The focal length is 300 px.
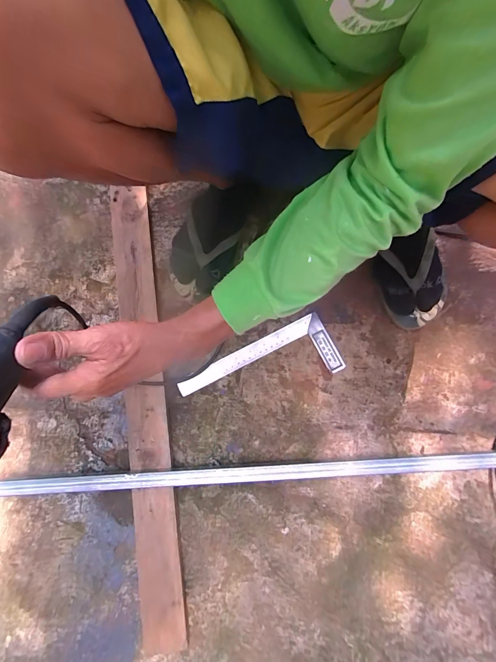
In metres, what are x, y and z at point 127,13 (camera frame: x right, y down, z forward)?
(-0.066, -0.175, 0.168)

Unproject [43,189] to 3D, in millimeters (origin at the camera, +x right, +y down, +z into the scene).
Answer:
(-370, -255, 550)

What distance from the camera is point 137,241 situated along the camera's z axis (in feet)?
1.68

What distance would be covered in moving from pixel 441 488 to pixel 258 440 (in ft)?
0.92

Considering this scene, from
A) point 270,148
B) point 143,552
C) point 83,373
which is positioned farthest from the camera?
point 143,552

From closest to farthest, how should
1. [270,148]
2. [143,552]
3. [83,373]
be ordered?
[83,373]
[270,148]
[143,552]

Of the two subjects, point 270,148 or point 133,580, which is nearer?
point 270,148

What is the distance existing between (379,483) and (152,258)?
500mm

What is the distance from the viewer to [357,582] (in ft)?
1.42

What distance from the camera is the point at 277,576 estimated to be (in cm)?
43.6

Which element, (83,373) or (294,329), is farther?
(294,329)

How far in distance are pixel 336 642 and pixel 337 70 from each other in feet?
2.20

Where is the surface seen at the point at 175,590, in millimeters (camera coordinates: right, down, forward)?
(-99, 356, 418)

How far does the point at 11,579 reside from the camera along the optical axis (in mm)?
436

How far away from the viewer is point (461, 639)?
41.8 centimetres

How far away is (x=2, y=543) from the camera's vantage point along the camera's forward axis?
1.462 ft

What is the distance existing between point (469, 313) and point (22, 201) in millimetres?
796

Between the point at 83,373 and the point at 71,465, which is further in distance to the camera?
the point at 71,465

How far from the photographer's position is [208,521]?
1.472ft

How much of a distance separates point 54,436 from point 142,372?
0.31 metres

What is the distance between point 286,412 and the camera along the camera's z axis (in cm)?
47.7

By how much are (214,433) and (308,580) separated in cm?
24.3

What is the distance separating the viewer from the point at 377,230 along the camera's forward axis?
0.26 meters
